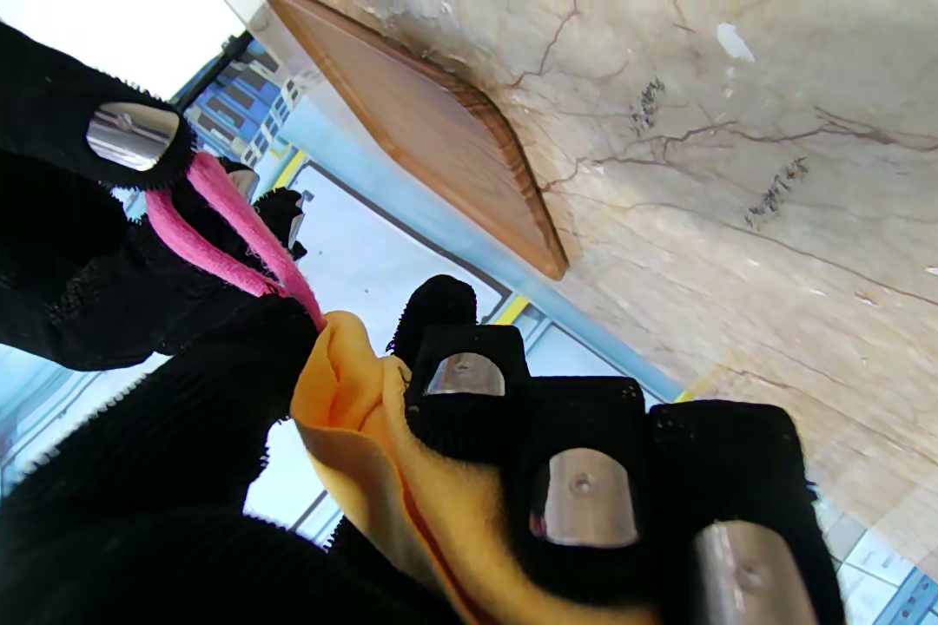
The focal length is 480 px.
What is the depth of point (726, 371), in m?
0.334
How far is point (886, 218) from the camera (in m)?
0.133
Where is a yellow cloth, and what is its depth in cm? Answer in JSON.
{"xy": [417, 497], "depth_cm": 6.8}
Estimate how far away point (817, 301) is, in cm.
18.9
